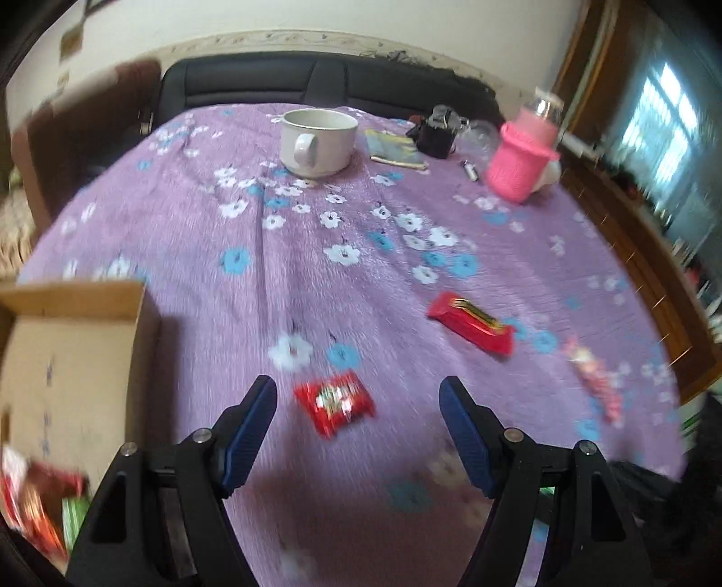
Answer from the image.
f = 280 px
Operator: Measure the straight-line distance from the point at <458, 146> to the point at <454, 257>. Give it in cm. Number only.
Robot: 33.5
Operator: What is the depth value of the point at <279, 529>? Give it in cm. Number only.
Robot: 10.0
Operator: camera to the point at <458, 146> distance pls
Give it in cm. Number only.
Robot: 42.7
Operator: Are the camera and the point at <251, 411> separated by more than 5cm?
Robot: yes
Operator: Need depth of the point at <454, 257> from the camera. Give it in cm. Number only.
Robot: 22.8
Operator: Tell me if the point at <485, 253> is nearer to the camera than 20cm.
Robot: no
